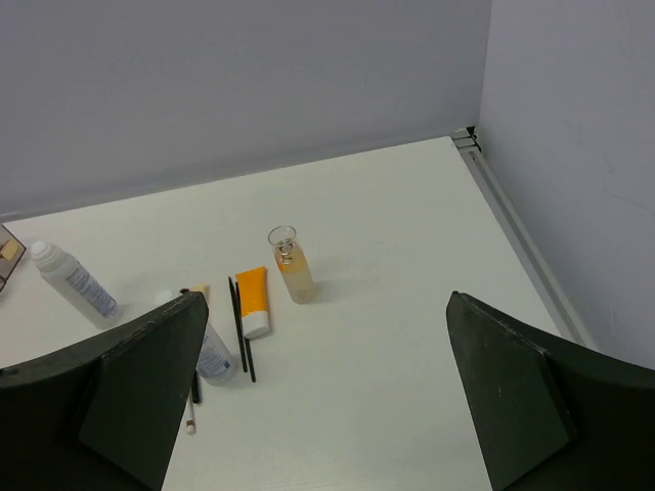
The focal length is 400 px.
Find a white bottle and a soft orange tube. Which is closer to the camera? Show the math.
White bottle: pixel (59, 268), depth: about 49.1 cm
Soft orange tube: pixel (251, 281), depth: about 57.4 cm
Comparison: 49.1 < 57.4
Answer: white bottle
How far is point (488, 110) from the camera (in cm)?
71.3
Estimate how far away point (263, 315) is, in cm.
52.3
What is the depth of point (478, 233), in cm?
57.3
